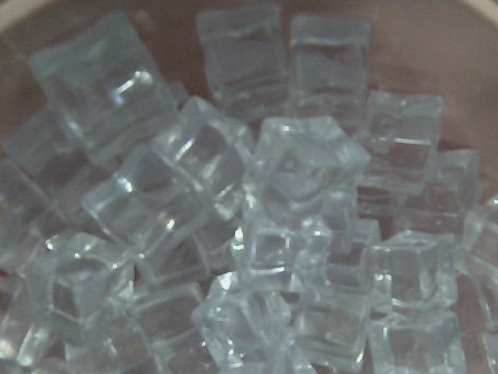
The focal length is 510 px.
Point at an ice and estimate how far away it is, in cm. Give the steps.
Location: (101, 79)
Edge pixels: (77, 37), (135, 144)
Apparent span = √((135 - 77)² + (144 - 37)²) = 122 px
True span ≈ 2.7 cm
Depth = focal length · true span / apparent span = 510 · 2.7 / 122 = 11.3 cm
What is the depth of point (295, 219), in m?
0.14
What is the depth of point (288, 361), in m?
0.16
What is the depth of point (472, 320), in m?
0.16
